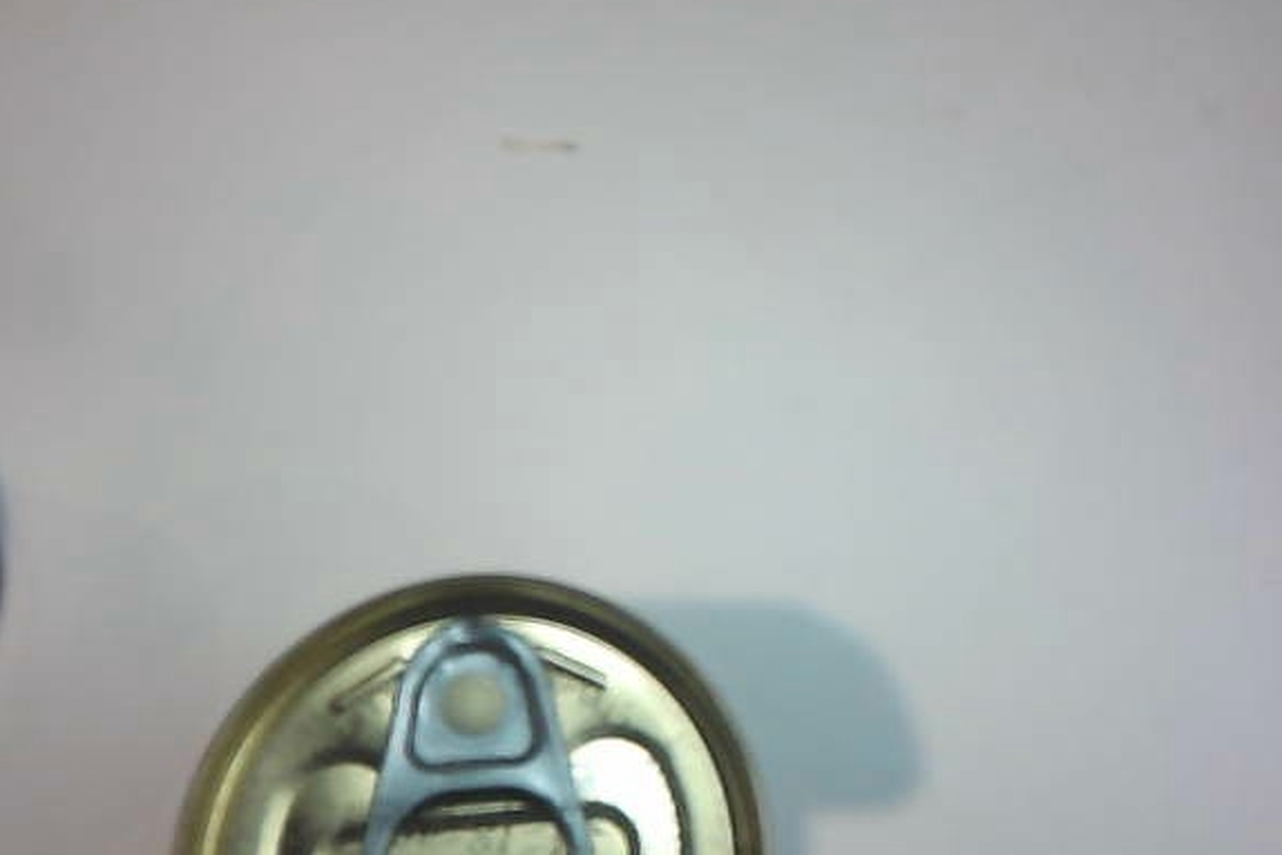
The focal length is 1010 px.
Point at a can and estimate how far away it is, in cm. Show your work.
Pixel: (470, 822)
Endpoints: (182, 815), (760, 815)
Apparent size = 760 − 182 = 578 px
Actual size ≈ 5.4 cm
Distance from the camera = focal length × actual size ÷ apparent size = 1010 × 5.4 ÷ 578 = 9.4 cm
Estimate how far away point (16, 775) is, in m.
0.148
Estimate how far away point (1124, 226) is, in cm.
16.0
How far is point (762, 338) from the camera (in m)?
0.161
